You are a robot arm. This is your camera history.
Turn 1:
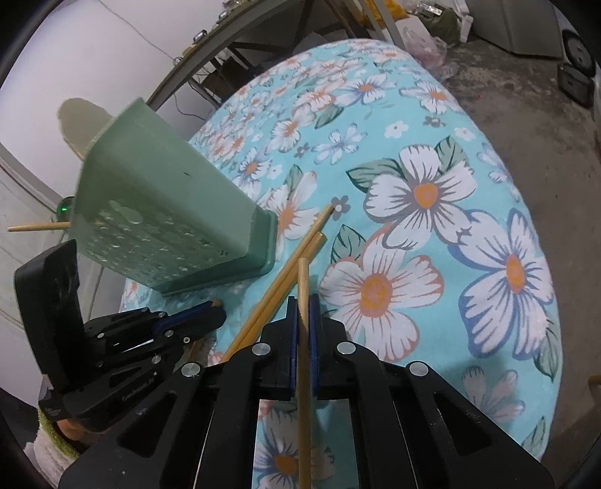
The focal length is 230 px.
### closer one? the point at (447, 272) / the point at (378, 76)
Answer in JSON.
{"estimate": "point at (447, 272)"}

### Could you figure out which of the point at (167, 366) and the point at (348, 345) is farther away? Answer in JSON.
{"estimate": "point at (167, 366)"}

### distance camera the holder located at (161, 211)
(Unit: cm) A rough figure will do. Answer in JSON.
{"estimate_cm": 11}

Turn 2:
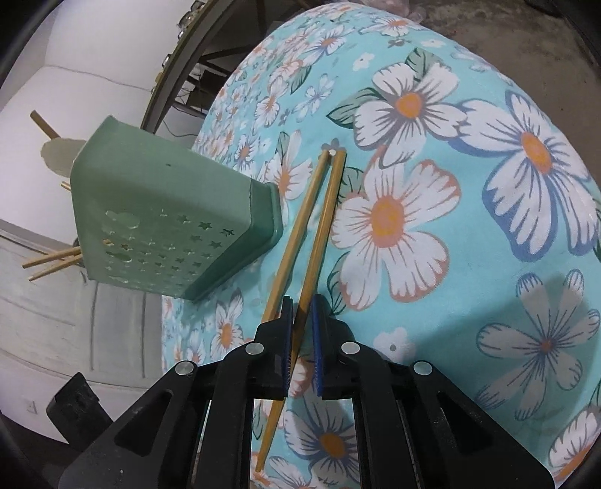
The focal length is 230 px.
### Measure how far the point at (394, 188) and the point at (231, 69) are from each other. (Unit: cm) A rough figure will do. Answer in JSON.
{"estimate_cm": 203}

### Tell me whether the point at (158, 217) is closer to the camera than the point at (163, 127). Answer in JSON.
{"estimate": true}

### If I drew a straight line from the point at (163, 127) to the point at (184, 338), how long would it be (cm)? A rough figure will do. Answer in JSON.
{"estimate_cm": 203}

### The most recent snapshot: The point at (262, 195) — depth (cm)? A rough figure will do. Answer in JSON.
{"estimate_cm": 16}

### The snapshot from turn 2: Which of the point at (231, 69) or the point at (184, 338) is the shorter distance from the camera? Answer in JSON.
{"estimate": "point at (184, 338)"}

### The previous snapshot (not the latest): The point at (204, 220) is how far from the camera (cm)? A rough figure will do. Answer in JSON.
{"estimate_cm": 12}

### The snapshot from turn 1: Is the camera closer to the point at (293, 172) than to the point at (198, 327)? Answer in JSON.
{"estimate": false}

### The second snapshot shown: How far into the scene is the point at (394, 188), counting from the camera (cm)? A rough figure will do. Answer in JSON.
{"estimate_cm": 9}

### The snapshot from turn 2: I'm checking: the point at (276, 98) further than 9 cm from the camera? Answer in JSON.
{"estimate": true}

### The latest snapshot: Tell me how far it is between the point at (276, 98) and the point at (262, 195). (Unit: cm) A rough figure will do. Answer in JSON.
{"estimate_cm": 12}

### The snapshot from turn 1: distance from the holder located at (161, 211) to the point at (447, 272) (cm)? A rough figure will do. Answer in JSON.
{"estimate_cm": 15}

